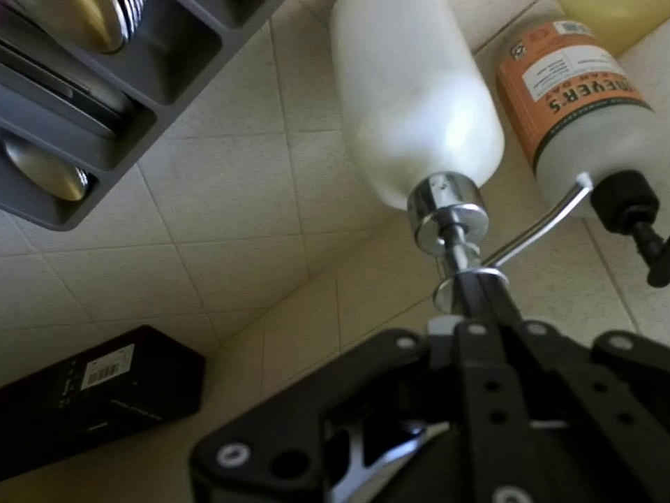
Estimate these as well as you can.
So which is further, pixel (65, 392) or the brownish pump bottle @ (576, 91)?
pixel (65, 392)
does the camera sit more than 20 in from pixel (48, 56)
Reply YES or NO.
NO
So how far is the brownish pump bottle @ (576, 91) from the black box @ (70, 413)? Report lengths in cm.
I'd say 52.4 cm.
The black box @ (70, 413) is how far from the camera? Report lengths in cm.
Looks like 52.4 cm.
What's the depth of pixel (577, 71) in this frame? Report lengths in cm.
Its depth is about 26.1 cm.
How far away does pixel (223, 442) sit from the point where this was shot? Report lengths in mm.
Roughly 90 mm.
